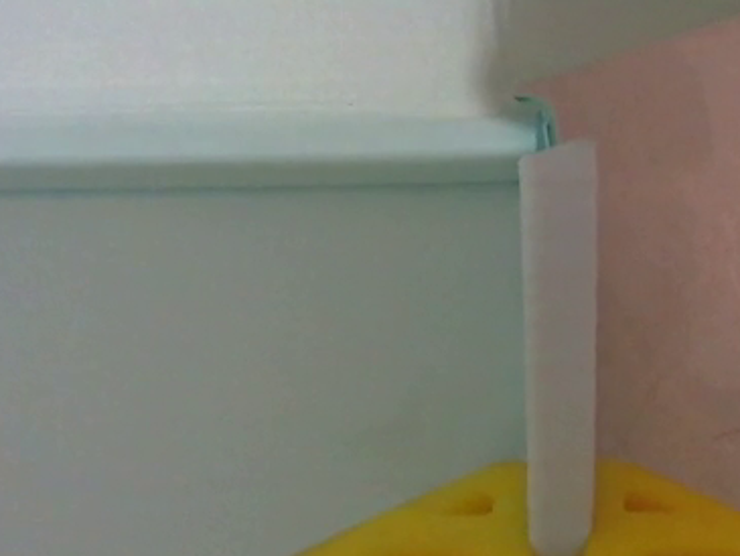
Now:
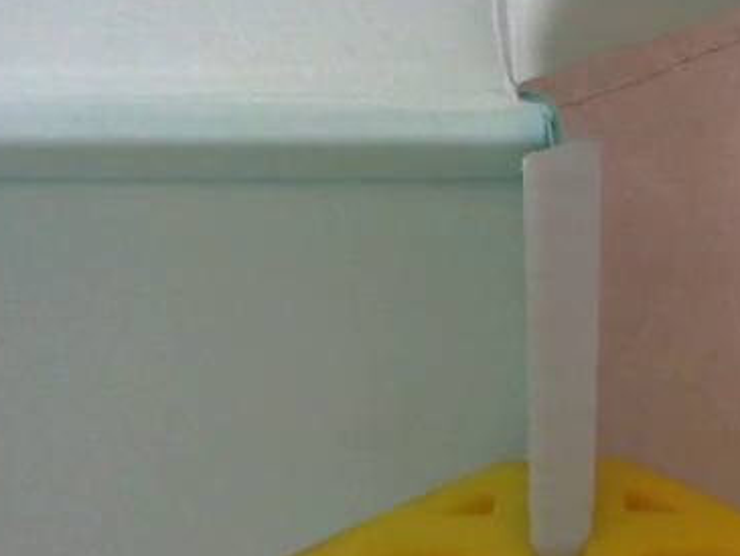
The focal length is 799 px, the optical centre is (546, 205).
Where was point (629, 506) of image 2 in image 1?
on the gripper
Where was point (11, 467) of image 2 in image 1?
out of view
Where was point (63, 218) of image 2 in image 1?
out of view
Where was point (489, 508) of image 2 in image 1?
on the gripper
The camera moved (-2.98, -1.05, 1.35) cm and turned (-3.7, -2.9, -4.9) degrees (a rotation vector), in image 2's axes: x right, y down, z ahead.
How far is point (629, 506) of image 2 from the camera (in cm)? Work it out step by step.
Same point in image 1: it moves with the camera, so can't triangulate
Depth by eye ~ 8.1 cm
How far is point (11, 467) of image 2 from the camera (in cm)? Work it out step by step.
Same point in image 1: out of view, so can't triangulate
Depth by eye ~ 11.8 cm
